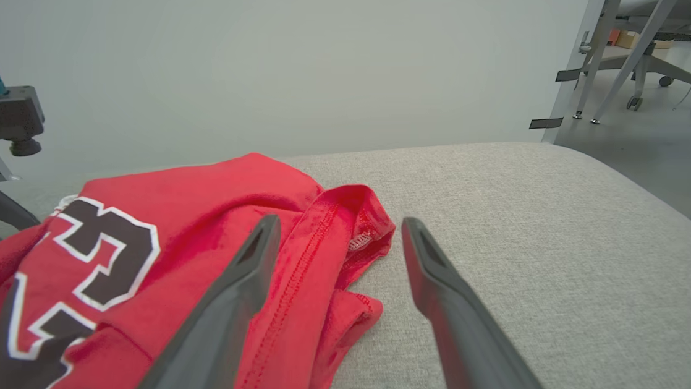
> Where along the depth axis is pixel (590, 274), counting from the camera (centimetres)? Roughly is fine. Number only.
21
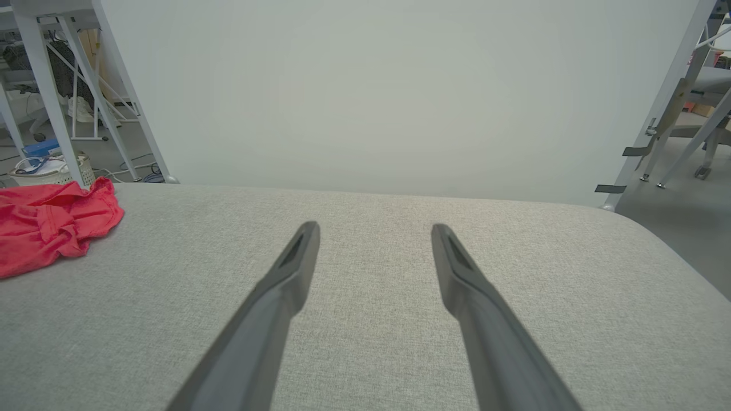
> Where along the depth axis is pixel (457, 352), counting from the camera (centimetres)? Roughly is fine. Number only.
23
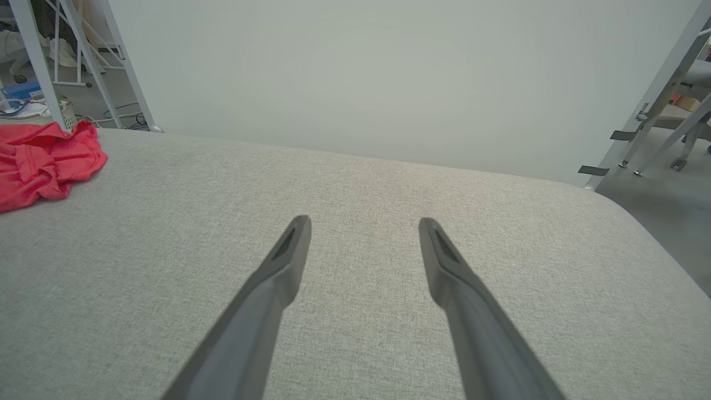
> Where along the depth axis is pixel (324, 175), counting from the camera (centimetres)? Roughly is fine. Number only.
39
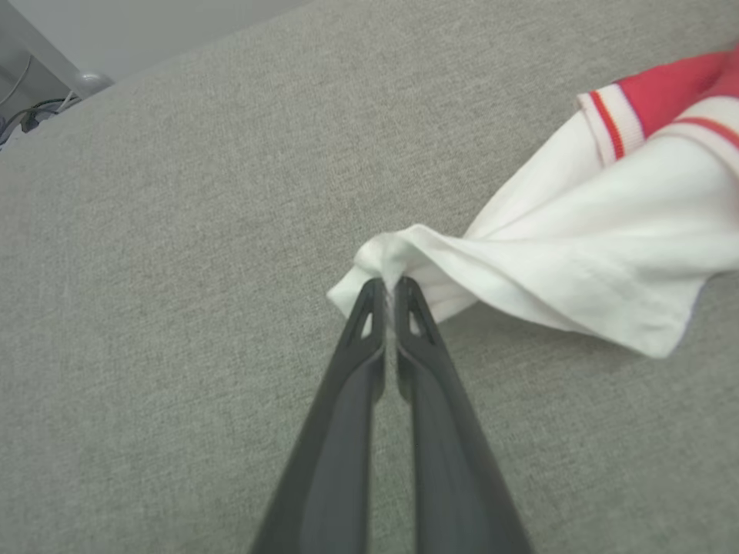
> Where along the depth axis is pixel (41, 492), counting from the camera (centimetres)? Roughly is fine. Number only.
15
